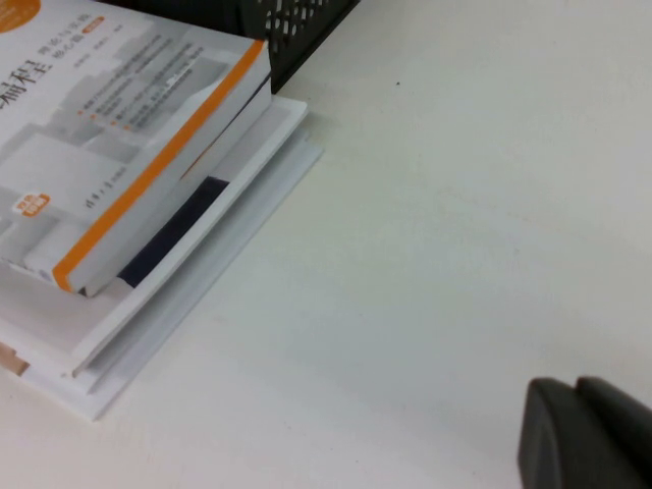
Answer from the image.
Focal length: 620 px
the bare white table near (458,204) depth (from camera) - 36.0 centimeters
the point at (490,132) distance to camera - 40.1 centimeters
depth of the point at (361,145) - 39.5 centimeters
lens-to-point at (257,425) distance - 27.6 centimeters
